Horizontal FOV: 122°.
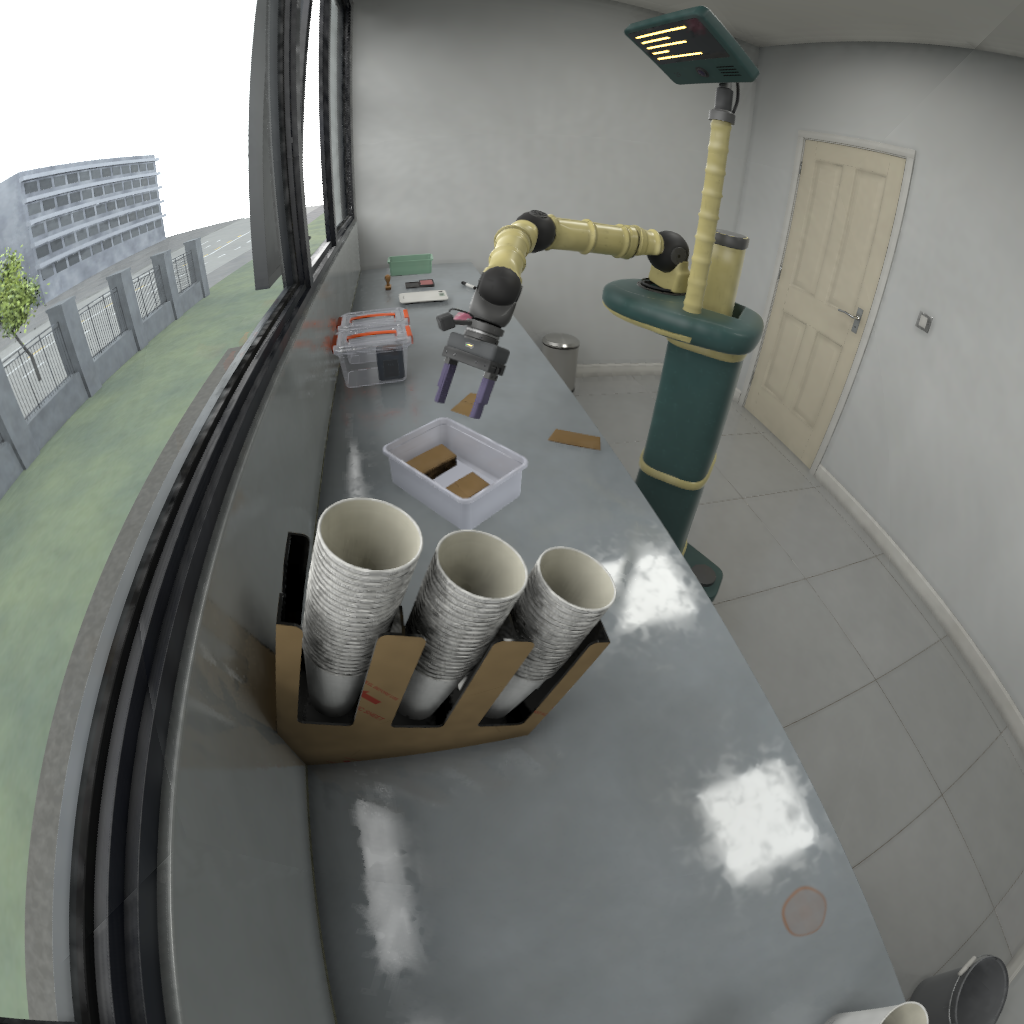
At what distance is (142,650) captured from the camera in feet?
0.91

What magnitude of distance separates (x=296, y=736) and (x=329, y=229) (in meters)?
1.70

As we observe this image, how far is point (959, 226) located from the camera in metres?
1.23

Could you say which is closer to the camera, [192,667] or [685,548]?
[192,667]

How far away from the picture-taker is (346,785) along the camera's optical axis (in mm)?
529

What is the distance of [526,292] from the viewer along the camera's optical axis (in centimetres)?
290.4

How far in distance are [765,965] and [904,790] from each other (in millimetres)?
1493

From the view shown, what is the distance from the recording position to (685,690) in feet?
2.15

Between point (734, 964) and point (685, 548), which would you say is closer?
point (734, 964)

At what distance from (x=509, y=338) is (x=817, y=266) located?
2.11 m

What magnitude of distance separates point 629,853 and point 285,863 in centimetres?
39.9

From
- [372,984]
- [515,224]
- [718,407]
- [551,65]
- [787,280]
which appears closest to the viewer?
[372,984]

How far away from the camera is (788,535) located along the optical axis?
7.204 ft

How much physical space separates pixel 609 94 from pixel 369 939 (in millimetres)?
3534

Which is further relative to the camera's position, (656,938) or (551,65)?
(551,65)

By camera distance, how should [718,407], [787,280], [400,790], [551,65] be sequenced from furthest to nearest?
[787,280], [551,65], [718,407], [400,790]

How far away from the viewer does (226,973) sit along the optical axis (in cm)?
18.5

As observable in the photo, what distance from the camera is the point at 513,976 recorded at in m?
0.36

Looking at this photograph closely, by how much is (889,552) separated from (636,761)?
2412 millimetres

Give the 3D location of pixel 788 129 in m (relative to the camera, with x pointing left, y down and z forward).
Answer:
(-1.749, -2.419, 2.004)

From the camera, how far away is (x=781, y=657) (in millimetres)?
1652

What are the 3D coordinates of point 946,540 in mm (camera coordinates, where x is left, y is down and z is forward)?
(-2141, 140, 1689)

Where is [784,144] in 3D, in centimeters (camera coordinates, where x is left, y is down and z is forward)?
(-174.0, -234.7, 209.1)
